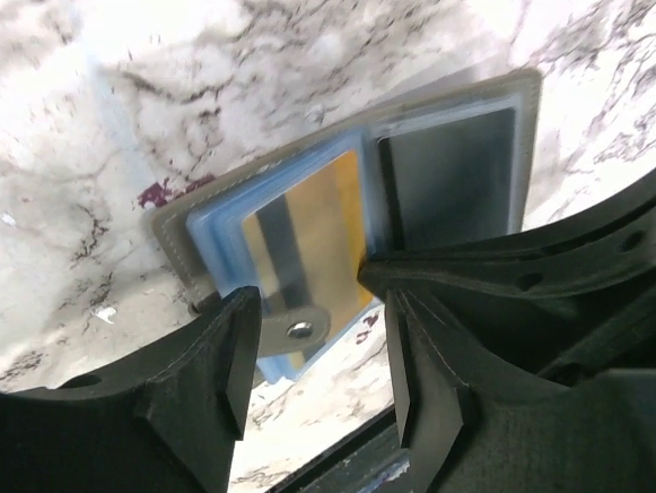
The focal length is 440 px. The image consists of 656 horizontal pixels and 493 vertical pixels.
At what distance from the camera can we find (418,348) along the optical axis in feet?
0.33

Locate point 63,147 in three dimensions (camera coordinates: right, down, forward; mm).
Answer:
(-73, -27, 123)

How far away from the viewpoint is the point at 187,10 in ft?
0.40

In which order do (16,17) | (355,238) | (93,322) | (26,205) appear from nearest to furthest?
(16,17) → (26,205) → (93,322) → (355,238)

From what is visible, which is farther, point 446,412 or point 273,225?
point 273,225

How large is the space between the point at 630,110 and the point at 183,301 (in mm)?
293

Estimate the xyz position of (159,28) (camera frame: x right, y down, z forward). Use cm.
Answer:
(-4.6, -5.9, 12.1)

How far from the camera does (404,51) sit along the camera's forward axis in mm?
165

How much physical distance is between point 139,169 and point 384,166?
0.290 feet

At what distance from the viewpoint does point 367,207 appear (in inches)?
7.22

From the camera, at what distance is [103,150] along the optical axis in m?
0.13

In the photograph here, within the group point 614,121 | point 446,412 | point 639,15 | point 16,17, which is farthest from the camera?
point 614,121

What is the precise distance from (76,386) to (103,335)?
0.320 ft

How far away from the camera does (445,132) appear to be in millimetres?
180

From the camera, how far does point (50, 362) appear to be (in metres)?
0.15

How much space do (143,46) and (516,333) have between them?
0.15 m

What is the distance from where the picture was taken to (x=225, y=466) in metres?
0.11

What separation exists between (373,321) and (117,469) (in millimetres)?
188

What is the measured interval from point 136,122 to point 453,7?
0.406 ft

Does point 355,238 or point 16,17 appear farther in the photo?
point 355,238

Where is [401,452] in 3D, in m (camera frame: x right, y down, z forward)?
(0.058, 0.162, 0.345)

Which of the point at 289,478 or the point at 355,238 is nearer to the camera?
the point at 355,238

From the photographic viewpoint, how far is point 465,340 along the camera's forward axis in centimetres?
9.6
